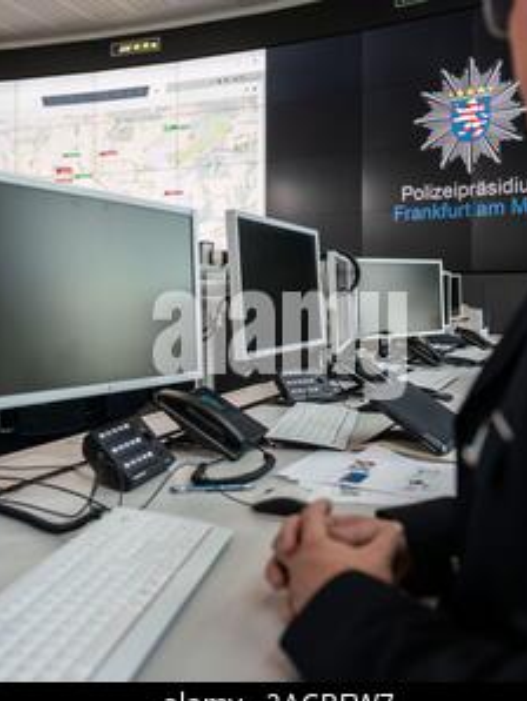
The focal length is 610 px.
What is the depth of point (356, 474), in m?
1.090
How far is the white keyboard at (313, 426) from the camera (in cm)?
141.9
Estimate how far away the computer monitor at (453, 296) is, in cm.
435.2
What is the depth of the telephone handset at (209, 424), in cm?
126.4
